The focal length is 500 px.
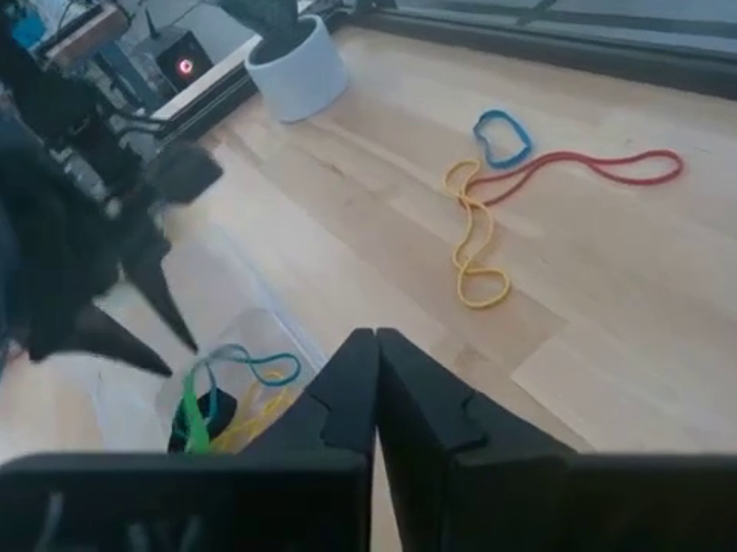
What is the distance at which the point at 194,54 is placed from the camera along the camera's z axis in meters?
2.844

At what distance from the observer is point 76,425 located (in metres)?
0.393

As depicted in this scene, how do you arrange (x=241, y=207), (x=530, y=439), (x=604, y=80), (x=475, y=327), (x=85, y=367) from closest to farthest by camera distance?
(x=530, y=439) → (x=475, y=327) → (x=604, y=80) → (x=85, y=367) → (x=241, y=207)

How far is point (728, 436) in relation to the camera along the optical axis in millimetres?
228

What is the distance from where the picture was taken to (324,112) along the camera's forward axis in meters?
0.565

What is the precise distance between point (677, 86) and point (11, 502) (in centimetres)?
44.4

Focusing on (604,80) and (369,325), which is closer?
(369,325)

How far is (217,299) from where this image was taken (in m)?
0.425

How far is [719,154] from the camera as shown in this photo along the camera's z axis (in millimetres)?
322

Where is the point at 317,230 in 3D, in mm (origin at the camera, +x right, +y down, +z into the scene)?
(-45, -39, 432)

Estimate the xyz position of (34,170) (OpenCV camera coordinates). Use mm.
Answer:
(-148, -47, 209)

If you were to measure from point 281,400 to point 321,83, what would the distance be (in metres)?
0.375

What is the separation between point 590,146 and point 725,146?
7.7 cm

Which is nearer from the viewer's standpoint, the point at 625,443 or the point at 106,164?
the point at 625,443

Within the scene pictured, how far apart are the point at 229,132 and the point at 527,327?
0.484 m

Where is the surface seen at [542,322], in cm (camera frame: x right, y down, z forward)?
(9.9, 2.7, 29.5)

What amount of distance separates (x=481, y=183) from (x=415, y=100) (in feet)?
0.526

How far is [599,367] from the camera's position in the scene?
267 millimetres

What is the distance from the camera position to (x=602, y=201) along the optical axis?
334mm

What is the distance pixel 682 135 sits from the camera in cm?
34.2

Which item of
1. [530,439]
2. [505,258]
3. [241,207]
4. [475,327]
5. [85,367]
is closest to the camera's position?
[530,439]

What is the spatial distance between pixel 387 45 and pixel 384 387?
1.978ft

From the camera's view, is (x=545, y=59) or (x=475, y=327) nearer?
(x=475, y=327)
